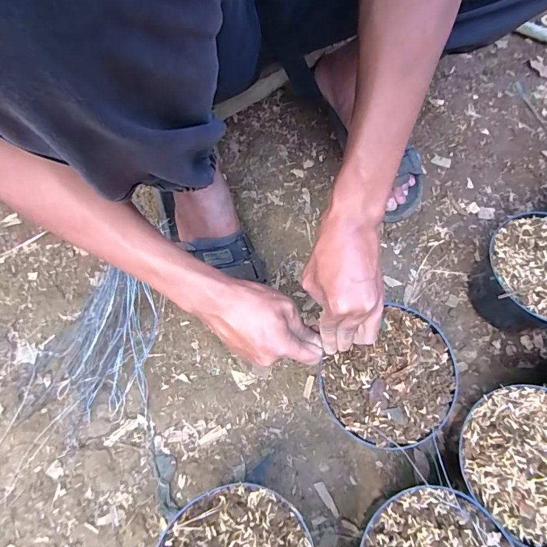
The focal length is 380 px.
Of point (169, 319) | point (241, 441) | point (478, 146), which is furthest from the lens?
point (478, 146)

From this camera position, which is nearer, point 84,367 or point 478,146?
point 84,367

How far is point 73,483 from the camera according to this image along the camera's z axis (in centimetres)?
46.5

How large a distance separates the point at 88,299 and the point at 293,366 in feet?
1.006

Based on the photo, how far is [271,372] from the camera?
51.3 cm

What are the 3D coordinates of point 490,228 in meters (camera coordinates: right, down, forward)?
(0.336, -0.069, 0.558)

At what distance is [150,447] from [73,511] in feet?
0.329

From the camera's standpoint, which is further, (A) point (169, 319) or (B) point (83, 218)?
(A) point (169, 319)

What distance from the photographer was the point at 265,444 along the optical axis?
0.478 m

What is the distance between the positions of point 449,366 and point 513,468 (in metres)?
0.108

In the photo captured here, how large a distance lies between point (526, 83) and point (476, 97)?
0.101 metres

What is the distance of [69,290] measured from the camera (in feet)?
1.872

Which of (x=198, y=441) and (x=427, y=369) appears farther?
(x=198, y=441)

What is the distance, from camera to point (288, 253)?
56.8cm

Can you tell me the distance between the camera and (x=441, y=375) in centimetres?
39.8

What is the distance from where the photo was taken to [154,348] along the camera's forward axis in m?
0.524

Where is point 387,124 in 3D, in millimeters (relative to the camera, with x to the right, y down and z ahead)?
(98, -126, 313)

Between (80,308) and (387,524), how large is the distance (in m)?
0.469

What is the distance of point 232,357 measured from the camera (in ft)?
1.698

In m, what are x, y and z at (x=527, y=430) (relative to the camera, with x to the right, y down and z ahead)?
(0.254, 0.157, 0.361)

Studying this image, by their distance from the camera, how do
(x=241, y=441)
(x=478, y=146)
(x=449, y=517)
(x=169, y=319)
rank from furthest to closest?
(x=478, y=146) → (x=169, y=319) → (x=241, y=441) → (x=449, y=517)

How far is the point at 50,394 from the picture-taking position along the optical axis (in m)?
0.504

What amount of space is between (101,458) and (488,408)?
450mm
